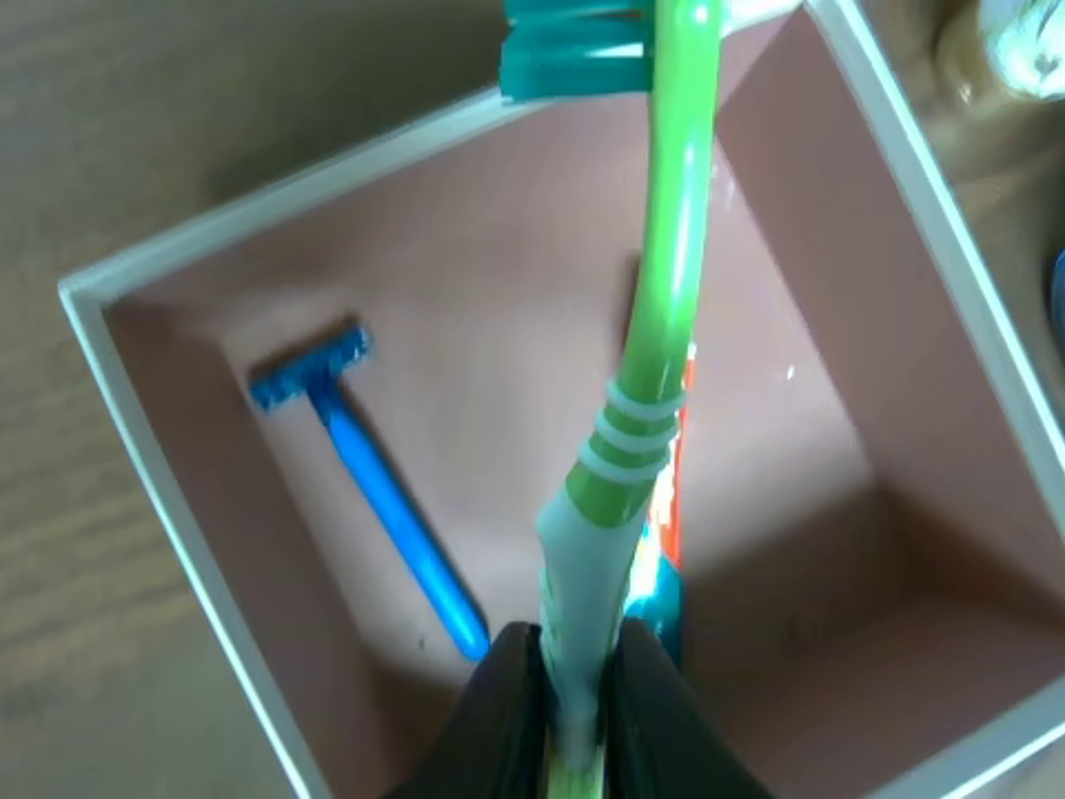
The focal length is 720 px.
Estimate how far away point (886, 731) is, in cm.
19.0
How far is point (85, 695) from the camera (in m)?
0.231
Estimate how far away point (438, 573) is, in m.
0.236
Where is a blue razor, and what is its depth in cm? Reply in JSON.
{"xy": [305, 376], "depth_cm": 23.2}
